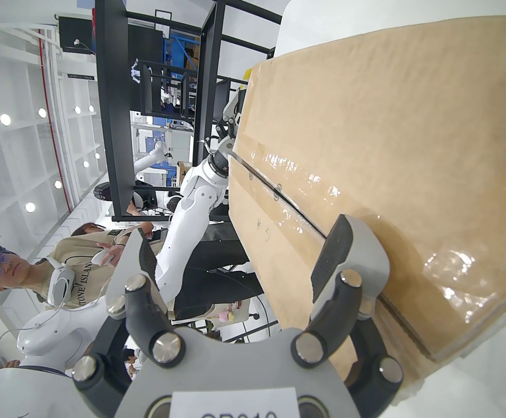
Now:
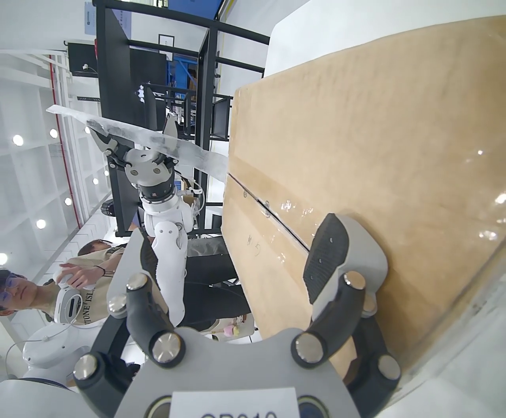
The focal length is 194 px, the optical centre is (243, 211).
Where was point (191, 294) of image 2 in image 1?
[189, 280]
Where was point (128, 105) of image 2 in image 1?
[124, 83]
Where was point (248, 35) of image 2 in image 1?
[259, 12]
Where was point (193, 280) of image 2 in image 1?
[193, 265]
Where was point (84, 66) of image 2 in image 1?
[76, 42]
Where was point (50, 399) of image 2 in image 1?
[50, 388]
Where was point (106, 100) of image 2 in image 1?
[104, 77]
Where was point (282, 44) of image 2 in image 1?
[296, 23]
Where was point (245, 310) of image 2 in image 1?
[244, 295]
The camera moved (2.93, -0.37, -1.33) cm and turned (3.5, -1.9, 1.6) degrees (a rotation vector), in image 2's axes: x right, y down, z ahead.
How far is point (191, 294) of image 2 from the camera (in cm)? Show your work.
In image 1: (189, 280)
Lens distortion: small
With the camera's turn undone = (189, 280) rotated by (-3.5, 1.9, -1.6) degrees = (197, 294)
Shift in x = 197 - 191 = 6 px, too small to triangulate
Depth: about 85.6 cm
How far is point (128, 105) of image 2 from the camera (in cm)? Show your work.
In image 1: (124, 83)
Lens distortion: too large to triangulate
Depth: about 80.0 cm
